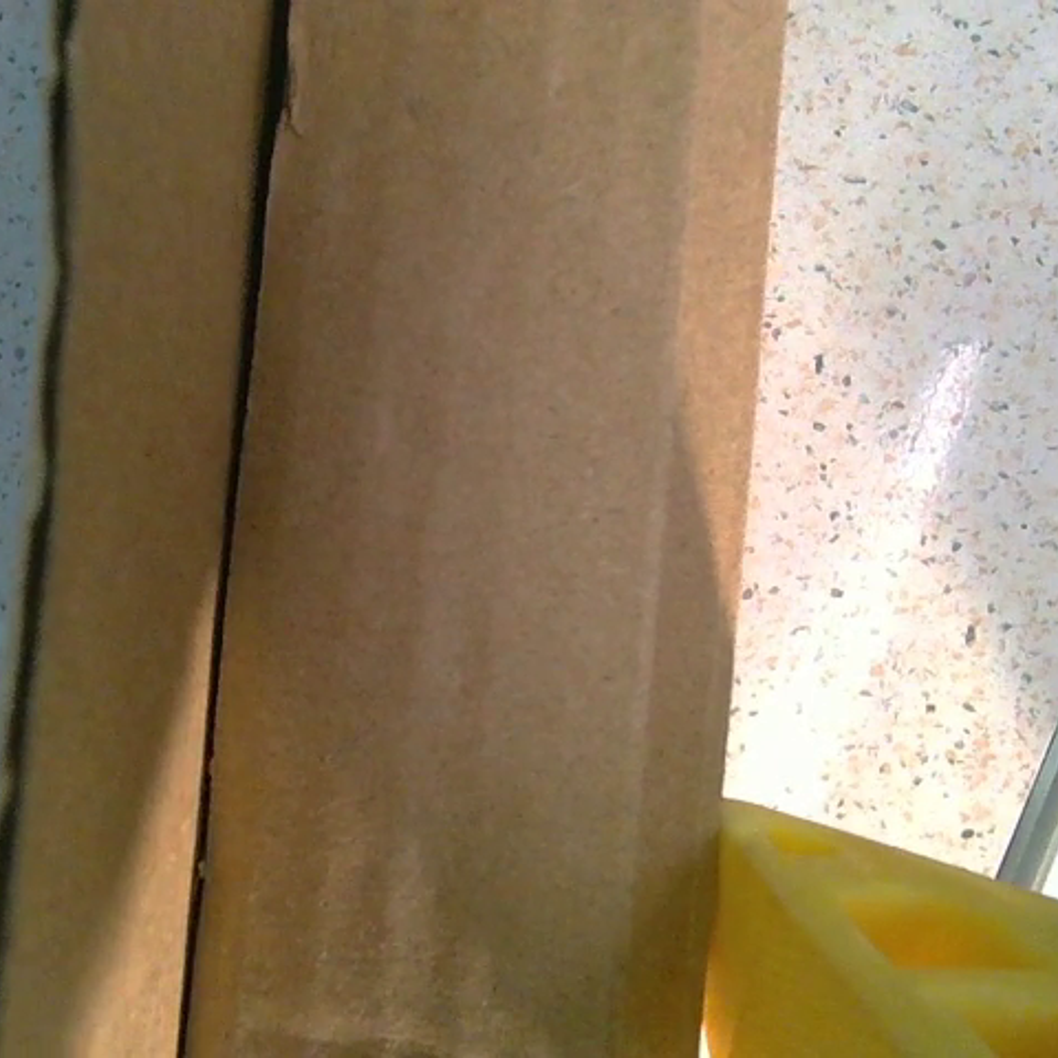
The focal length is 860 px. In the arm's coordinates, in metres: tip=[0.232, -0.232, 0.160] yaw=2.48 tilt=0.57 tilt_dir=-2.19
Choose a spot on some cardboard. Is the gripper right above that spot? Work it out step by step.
Cardboard: at (437, 583)
Spot straight below the gripper: (437, 843)
Error right in the picture: about 0.001 m
Error up in the picture: about 0.028 m
Picture right, in the arm's axes = (cos(yaw), sin(yaw)) = (cos(2.48), sin(2.48)) = (-0.789, 0.614)
Picture up, in the arm's axes = (-sin(yaw), cos(yaw)) = (-0.614, -0.789)
Move = error right * picture right + error up * picture up = 0.001 * (-0.789, 0.614) + 0.028 * (-0.614, -0.789) = (-0.018, -0.021) m
Goal = tip + move = (0.232, -0.232) + (-0.018, -0.021) = (0.214, -0.253) m
Length of the move = sqrt((-0.018)^2 + (-0.021)^2) = 0.028 m
Lined up (within 0.02 m)? 0.028 >= 0.02, so no
